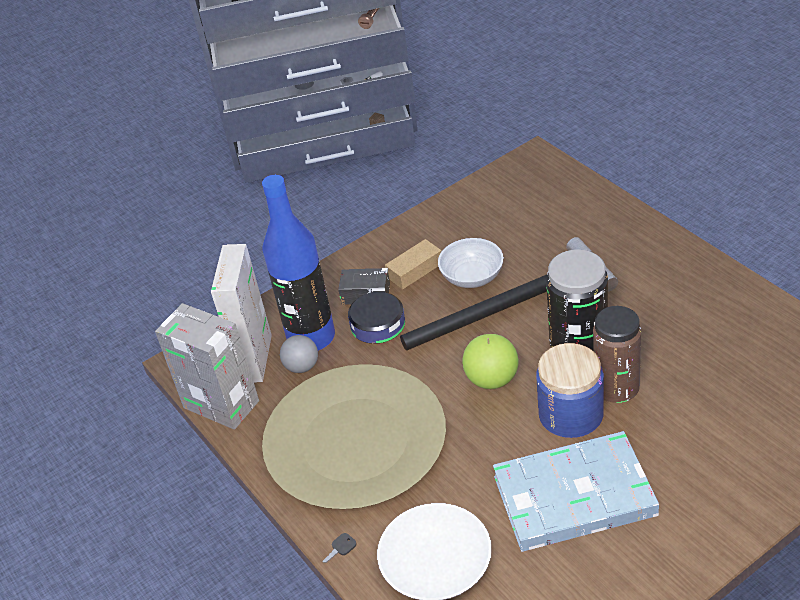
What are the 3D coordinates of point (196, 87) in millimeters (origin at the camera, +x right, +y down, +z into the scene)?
(-627, -655, 3665)

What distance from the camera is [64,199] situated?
10.931ft

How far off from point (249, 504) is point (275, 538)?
10.9 cm

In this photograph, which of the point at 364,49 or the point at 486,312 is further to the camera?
the point at 364,49

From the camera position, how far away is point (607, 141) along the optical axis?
3.22 meters

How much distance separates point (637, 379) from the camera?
1.64 metres

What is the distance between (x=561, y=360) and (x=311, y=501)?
383mm

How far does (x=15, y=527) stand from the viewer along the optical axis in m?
2.52

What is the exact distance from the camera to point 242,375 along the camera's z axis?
168.7 centimetres

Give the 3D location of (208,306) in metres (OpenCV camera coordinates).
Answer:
(-0.474, 0.016, 2.941)

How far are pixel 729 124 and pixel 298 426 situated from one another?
195.2 centimetres

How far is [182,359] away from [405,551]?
0.41m

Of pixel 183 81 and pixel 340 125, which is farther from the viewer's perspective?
pixel 183 81

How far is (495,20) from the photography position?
373.5cm

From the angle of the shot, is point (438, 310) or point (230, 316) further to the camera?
point (438, 310)

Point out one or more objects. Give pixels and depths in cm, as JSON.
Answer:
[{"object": "box", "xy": [362, 283], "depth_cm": 185.1}]

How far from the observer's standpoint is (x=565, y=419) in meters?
1.59

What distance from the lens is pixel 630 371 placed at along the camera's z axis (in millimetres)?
1615
